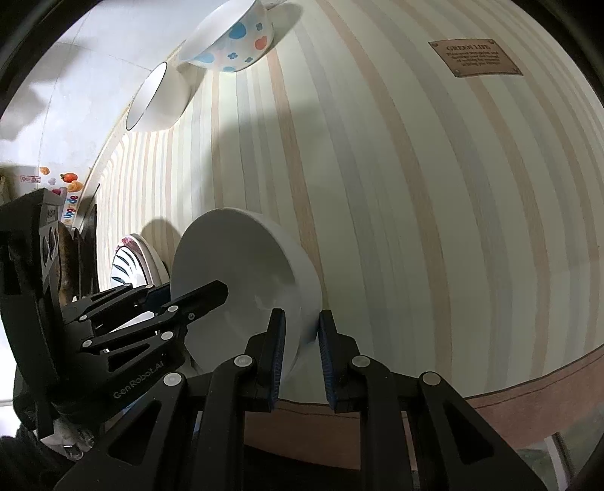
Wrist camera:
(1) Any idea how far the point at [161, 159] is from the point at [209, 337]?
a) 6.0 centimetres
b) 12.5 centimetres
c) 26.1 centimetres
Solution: c
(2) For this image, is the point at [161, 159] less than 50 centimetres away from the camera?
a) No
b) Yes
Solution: b
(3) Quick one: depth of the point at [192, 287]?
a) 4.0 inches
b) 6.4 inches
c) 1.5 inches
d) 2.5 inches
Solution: b
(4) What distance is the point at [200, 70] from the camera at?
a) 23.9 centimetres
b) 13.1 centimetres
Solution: a
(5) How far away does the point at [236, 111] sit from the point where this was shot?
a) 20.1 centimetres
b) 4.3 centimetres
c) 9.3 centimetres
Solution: a
